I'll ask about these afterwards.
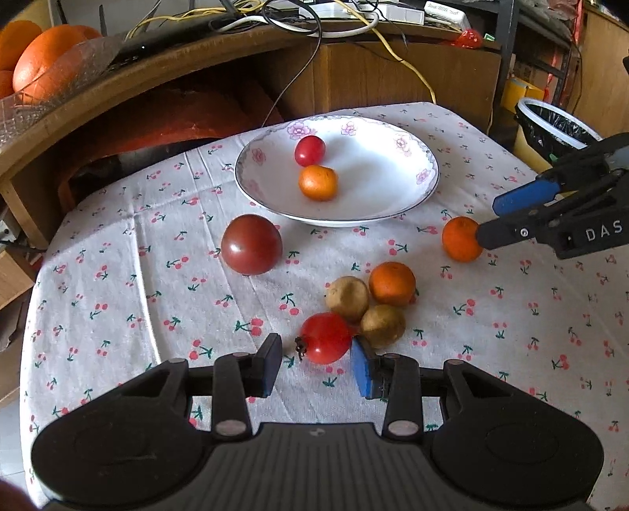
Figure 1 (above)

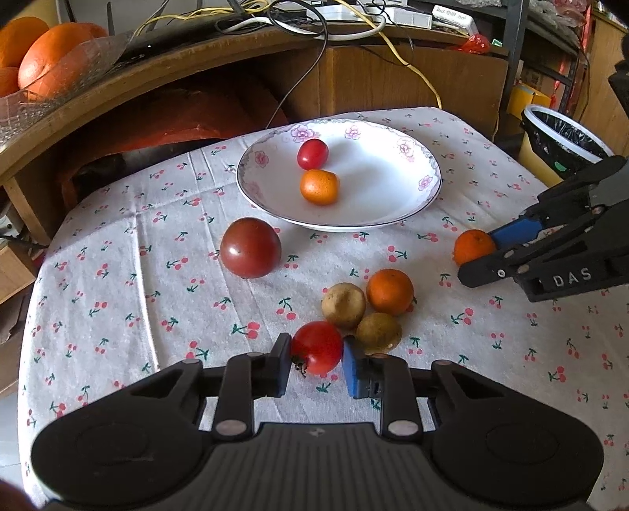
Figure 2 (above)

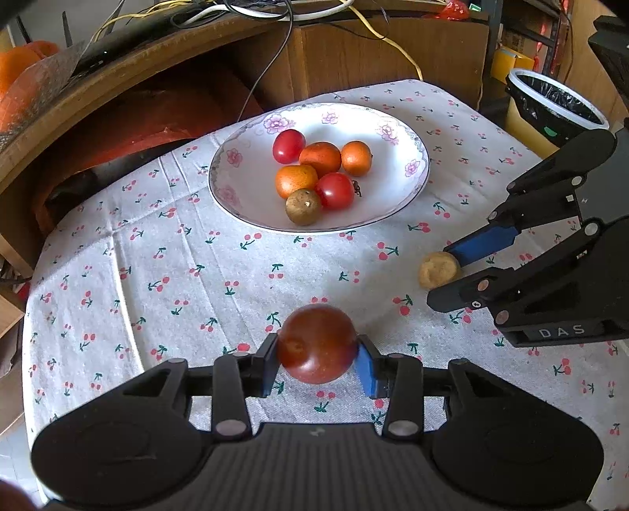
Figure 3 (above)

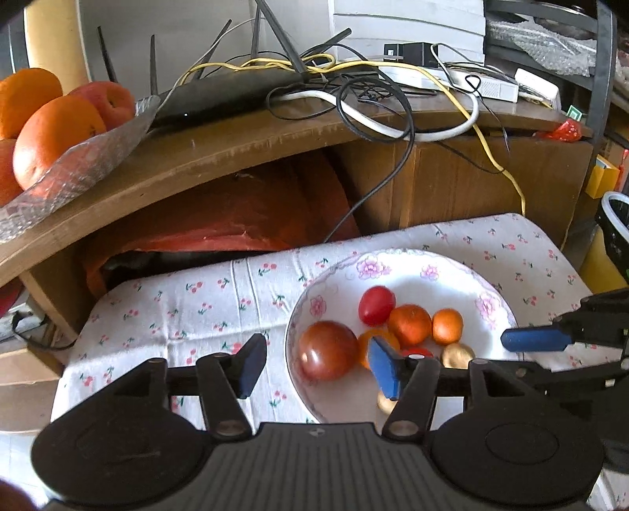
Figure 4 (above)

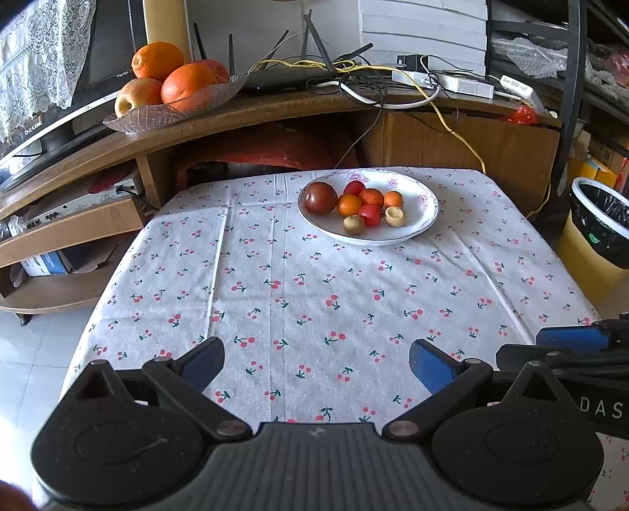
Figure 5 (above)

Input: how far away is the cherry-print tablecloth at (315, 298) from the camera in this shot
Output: 0.289 m
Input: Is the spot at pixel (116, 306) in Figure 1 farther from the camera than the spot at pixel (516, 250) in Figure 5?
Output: nope
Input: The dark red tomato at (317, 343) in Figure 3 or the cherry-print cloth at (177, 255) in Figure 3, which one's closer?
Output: the dark red tomato
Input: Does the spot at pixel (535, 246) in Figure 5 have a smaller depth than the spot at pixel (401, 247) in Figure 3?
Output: nope
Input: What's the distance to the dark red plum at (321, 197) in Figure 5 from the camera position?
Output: 0.355 m
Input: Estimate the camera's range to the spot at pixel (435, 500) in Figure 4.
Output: 0.036 m
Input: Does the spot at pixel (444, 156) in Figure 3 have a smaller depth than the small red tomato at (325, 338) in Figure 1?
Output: nope
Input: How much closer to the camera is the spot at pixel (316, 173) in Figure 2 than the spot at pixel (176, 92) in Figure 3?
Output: 0.071 m
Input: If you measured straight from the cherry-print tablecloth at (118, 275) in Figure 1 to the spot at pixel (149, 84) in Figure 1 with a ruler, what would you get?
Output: 0.187 m
